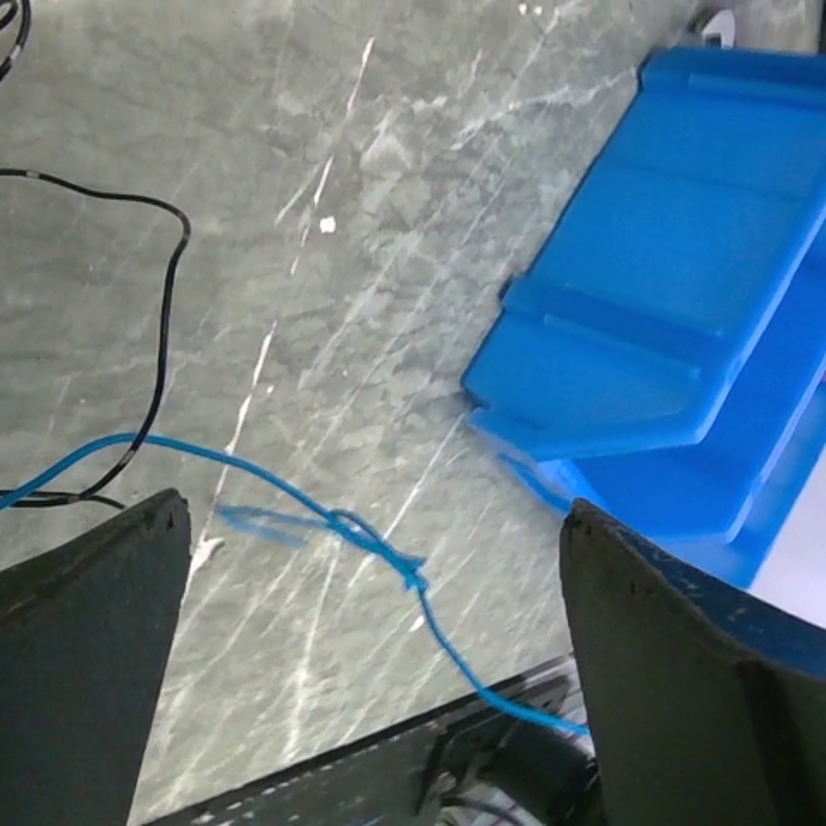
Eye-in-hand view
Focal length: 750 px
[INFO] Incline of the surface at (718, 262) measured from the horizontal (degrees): 83
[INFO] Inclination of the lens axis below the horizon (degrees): 35
